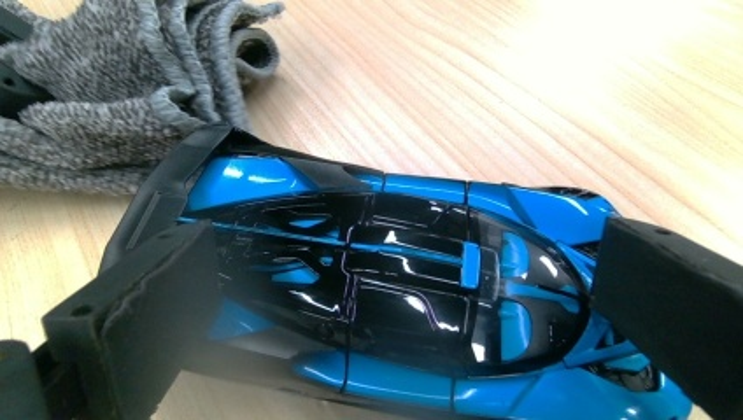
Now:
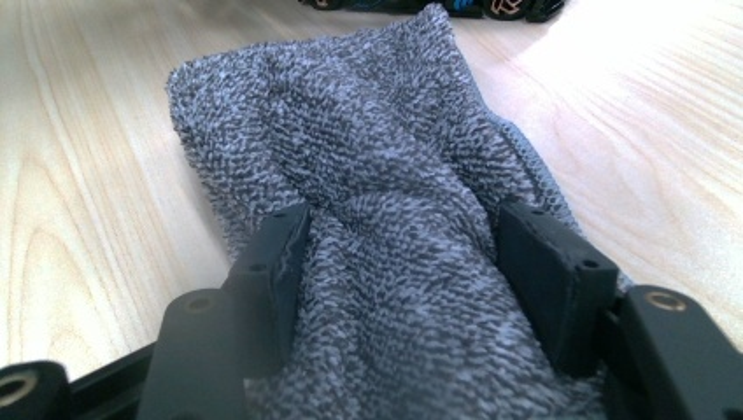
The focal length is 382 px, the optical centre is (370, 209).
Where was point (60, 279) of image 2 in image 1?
out of view
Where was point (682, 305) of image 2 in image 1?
on the gripper
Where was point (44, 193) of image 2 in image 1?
out of view
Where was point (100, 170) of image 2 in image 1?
out of view
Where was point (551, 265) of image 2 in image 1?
on the gripper
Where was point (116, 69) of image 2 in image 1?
out of view
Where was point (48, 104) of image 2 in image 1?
out of view
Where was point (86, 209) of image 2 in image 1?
out of view
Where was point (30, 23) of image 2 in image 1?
out of view
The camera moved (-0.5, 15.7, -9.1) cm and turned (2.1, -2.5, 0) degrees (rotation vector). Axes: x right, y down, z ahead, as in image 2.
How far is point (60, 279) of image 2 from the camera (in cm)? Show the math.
Same point in image 1: out of view, so can't triangulate
Depth by eye: about 12.2 cm
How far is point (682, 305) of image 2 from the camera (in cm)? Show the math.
Same point in image 1: it moves with the camera, so can't triangulate
Depth by eye: about 6.2 cm
